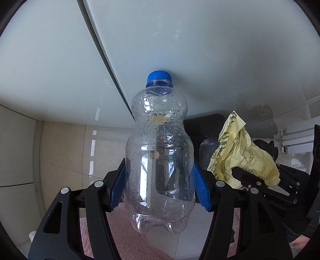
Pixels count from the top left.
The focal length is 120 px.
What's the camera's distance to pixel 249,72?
The range from the camera to pixel 249,72 is 11.2 centimetres.
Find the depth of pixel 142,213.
The distance between the lens and pixel 142,213 is 7.7 centimetres.
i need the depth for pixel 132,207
From where the picture was taken, pixel 132,207 is about 8.0 centimetres away.
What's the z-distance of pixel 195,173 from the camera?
The estimated depth of pixel 195,173 from the camera is 9.3 centimetres.
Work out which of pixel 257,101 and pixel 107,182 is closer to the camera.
Between pixel 257,101 and pixel 107,182, the lens is nearest to pixel 107,182.
